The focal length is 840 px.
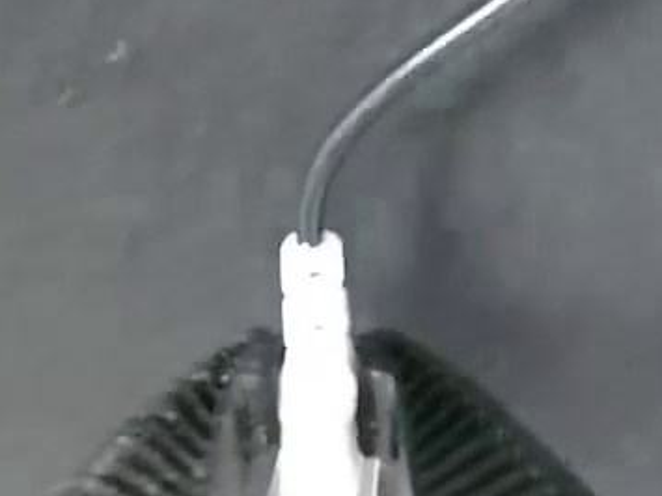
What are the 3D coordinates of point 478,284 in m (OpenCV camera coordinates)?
(0.024, 0.006, 0.136)

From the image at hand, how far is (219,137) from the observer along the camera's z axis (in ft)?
0.423

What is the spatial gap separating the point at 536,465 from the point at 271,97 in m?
0.063

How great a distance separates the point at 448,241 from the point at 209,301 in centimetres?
4.2

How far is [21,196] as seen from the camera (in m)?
0.140

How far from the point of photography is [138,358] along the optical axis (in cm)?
15.4

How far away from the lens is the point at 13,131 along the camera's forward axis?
0.438ft

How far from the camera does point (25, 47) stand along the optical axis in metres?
0.126

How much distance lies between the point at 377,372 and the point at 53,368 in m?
0.066

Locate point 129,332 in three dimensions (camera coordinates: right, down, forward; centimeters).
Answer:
(-3.5, 1.5, 15.1)

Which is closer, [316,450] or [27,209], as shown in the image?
[316,450]

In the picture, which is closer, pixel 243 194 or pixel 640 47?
pixel 640 47

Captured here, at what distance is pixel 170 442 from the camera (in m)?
0.107

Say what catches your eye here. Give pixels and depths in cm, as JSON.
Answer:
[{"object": "small white plug", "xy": [319, 454], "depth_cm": 11.8}]

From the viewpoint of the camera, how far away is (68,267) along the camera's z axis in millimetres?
146

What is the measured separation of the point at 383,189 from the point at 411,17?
2.7 centimetres

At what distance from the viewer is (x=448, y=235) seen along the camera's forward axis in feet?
0.434
